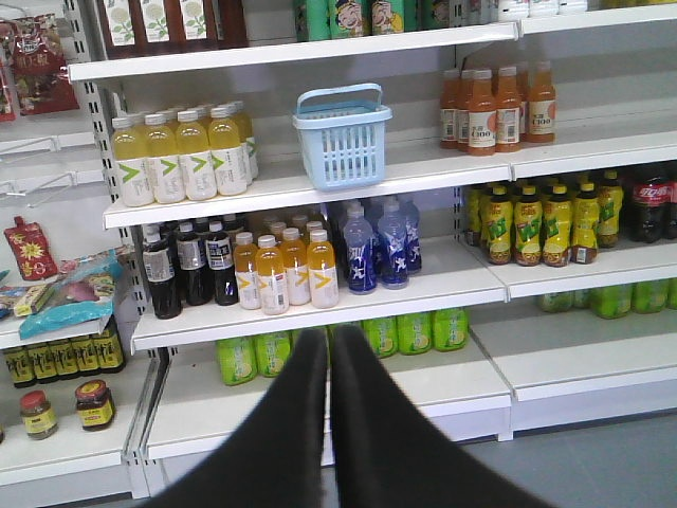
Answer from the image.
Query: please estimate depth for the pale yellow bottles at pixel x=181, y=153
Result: The pale yellow bottles at pixel x=181, y=153 sits 1.09 meters from the camera.
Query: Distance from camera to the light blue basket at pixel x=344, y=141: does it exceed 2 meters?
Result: no
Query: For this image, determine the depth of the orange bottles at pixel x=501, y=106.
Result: The orange bottles at pixel x=501, y=106 appears at a camera distance of 1.14 meters.
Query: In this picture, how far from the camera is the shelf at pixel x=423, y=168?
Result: The z-distance from the camera to the shelf at pixel x=423, y=168 is 1.19 meters.
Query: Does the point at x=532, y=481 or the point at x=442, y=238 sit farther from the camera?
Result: For the point at x=532, y=481 versus the point at x=442, y=238, the deeper object is the point at x=442, y=238.
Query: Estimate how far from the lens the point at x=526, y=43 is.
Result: The range from the camera to the point at x=526, y=43 is 1.31 meters.
